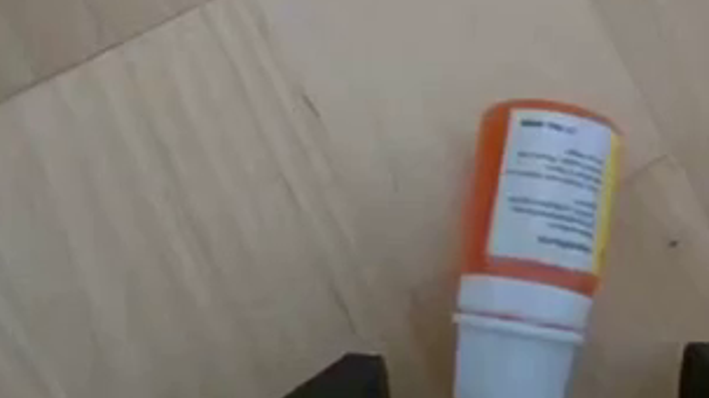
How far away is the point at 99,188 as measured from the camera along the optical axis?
111 millimetres

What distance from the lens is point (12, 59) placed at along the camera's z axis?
115mm

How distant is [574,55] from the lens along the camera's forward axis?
110 mm

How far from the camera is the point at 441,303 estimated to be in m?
0.106

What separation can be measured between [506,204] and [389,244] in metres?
0.020

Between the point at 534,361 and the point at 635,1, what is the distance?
2.26 inches

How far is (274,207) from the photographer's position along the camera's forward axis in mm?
109

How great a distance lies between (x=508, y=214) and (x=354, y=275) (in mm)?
25

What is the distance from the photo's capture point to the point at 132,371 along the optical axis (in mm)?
107

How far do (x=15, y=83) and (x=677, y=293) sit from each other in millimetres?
99

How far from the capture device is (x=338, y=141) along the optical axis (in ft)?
0.362

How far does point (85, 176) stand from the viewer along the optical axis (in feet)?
0.366

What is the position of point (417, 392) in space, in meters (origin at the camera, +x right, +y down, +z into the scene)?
(0.009, 0.027, 0.104)

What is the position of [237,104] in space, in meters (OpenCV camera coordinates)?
(-0.016, -0.013, 0.112)

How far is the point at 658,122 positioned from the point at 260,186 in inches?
2.32

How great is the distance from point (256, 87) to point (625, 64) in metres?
0.055

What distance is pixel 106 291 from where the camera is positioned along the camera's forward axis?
109 mm

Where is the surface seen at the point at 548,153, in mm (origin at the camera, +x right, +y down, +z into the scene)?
(25, -6, 94)
